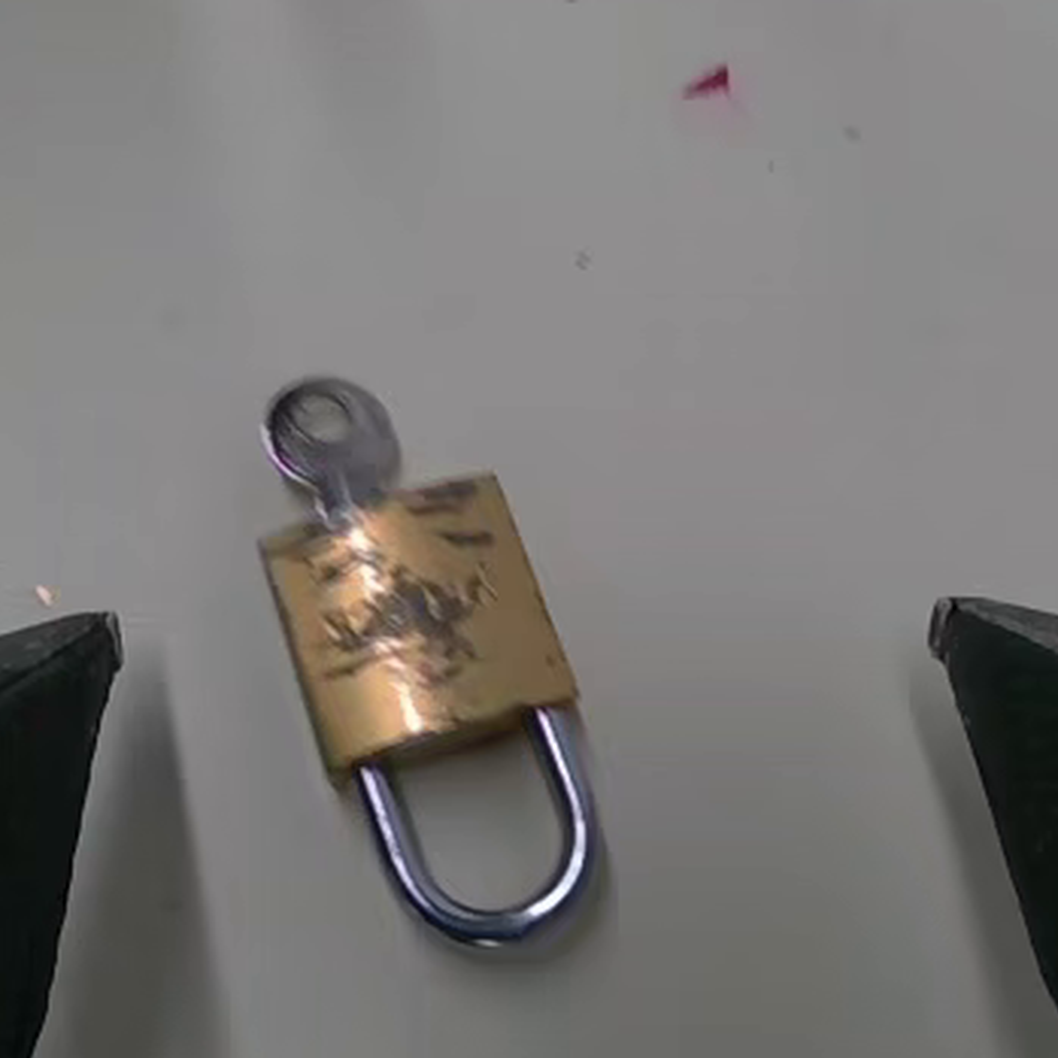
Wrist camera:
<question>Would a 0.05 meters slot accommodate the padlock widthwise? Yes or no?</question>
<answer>yes</answer>
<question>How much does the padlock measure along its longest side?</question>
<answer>0.057 meters</answer>
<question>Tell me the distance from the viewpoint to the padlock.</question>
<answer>0.104 meters</answer>
